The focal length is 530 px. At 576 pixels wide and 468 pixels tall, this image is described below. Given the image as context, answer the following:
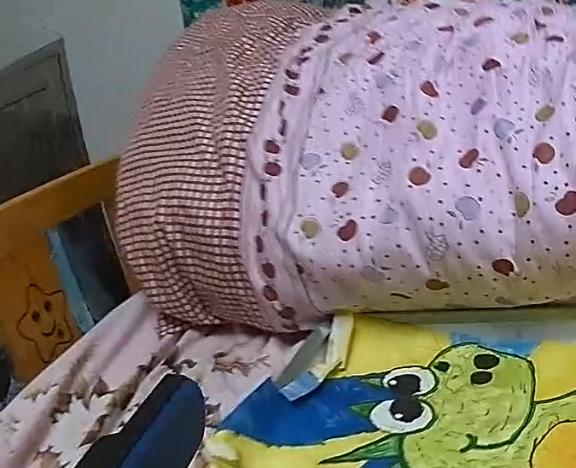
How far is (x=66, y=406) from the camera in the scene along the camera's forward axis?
53.3cm

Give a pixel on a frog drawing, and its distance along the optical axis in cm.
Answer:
(482, 435), 35.9 cm

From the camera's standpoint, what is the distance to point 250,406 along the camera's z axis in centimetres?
41.6

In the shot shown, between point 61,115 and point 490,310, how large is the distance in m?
1.50

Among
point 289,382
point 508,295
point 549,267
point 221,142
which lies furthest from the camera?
point 221,142

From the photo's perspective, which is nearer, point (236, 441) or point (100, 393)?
point (236, 441)

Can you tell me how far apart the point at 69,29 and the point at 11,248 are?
109.6cm

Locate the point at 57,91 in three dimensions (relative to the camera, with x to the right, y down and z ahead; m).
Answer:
(-0.757, -0.434, 1.523)

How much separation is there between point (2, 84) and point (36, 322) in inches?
54.57

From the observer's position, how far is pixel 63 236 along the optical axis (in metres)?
1.74

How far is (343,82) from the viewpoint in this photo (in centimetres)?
52.9

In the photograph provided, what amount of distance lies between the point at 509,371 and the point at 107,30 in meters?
1.39

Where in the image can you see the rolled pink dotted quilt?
[560,157]

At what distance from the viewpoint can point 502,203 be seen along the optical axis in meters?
0.38

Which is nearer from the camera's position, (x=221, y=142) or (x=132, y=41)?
(x=221, y=142)

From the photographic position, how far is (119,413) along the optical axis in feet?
1.63

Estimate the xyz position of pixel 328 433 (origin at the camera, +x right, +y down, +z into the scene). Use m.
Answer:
(0.028, 0.166, 0.418)

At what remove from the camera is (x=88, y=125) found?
151.5cm

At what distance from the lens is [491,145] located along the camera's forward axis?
0.40m
